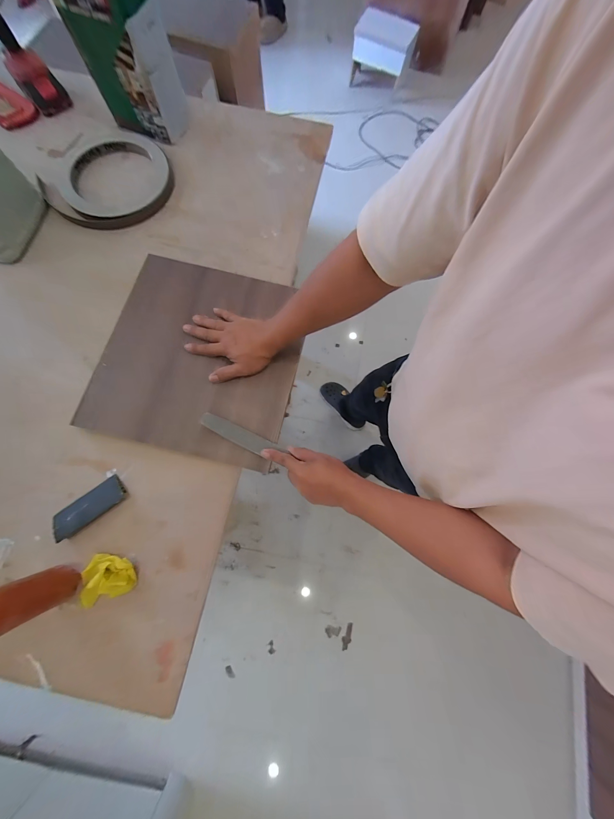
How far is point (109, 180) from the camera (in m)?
0.604
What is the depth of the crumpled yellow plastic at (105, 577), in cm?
43.3
